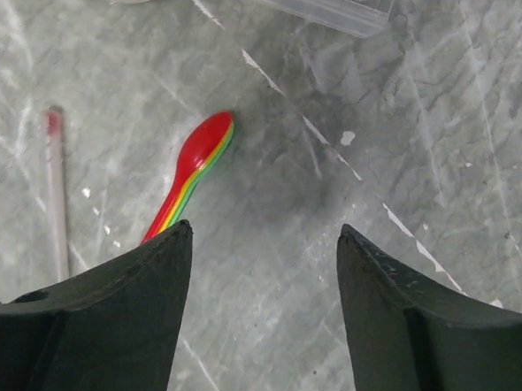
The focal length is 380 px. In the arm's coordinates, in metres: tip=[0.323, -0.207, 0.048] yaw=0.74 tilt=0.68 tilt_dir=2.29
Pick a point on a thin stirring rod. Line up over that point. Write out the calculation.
Thin stirring rod: pixel (53, 114)
Where the gripper would land: (267, 204)
Offset right in the picture ≈ -0.098 m
Offset up in the picture ≈ 0.043 m
Picture right, in the arm's axes = (cos(yaw), sin(yaw)) = (cos(0.74), sin(0.74)) = (0.738, 0.674)
Picture up, in the arm's axes = (-sin(yaw), cos(yaw)) = (-0.674, 0.738)
Move = offset right × picture right + offset up × picture up = -0.098 × (0.738, 0.674) + 0.043 × (-0.674, 0.738) = (-0.101, -0.034) m
New position = tip + move = (0.323, -0.207) + (-0.101, -0.034) = (0.222, -0.241) m
Length of the move = √((-0.101)² + (-0.034)²) = 0.107 m
Lined up before the move (within 0.02 m)? 0.107 ≥ 0.02, so no
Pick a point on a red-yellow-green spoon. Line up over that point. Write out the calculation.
Red-yellow-green spoon: pixel (207, 142)
Where the gripper would land: (267, 204)
Offset right in the picture ≈ -0.026 m
Offset up in the picture ≈ 0.031 m
Picture right, in the arm's axes = (cos(yaw), sin(yaw)) = (cos(0.74), sin(0.74)) = (0.738, 0.674)
Picture up, in the arm's axes = (-sin(yaw), cos(yaw)) = (-0.674, 0.738)
Move = offset right × picture right + offset up × picture up = -0.026 × (0.738, 0.674) + 0.031 × (-0.674, 0.738) = (-0.040, 0.005) m
New position = tip + move = (0.323, -0.207) + (-0.040, 0.005) = (0.283, -0.202) m
Length of the move = √((-0.040)² + 0.005²) = 0.040 m
Lined up before the move (within 0.02 m)? 0.040 ≥ 0.02, so no
